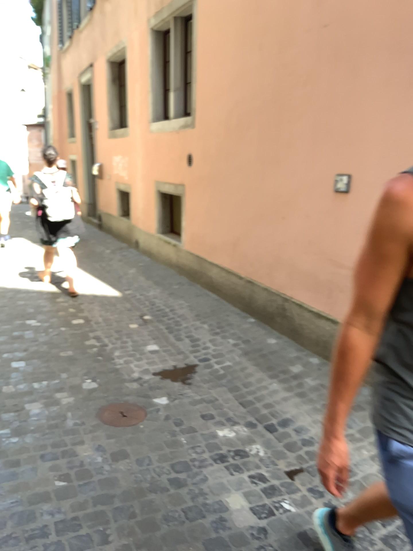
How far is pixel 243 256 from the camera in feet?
15.0

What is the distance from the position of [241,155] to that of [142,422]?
108 inches

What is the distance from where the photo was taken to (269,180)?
4031 millimetres

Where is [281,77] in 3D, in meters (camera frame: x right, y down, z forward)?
(0.60, -1.58, 3.73)

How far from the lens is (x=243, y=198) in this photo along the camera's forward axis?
4.47 meters

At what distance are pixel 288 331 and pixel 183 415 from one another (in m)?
1.44

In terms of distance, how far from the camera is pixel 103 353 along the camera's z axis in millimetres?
3725

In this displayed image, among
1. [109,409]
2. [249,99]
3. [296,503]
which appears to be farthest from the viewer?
[249,99]

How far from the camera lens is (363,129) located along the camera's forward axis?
2.96 metres

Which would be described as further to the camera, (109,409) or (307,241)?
(307,241)

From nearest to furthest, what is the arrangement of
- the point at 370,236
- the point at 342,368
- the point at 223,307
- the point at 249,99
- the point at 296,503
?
the point at 370,236 → the point at 342,368 → the point at 296,503 → the point at 249,99 → the point at 223,307

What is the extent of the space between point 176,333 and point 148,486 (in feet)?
6.75

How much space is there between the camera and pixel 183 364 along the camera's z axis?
3588mm

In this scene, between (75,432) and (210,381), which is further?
(210,381)

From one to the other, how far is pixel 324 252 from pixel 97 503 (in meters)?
2.26

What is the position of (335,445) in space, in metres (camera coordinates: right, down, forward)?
(0.32, 0.43, 1.17)

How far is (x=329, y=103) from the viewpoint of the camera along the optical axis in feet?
10.6

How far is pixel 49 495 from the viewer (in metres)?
2.05

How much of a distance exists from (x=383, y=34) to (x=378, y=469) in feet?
7.98

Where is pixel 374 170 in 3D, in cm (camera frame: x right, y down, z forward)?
(106, -66, 294)

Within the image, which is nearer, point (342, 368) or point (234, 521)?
point (342, 368)

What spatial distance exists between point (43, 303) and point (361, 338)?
14.3ft

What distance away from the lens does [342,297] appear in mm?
3307
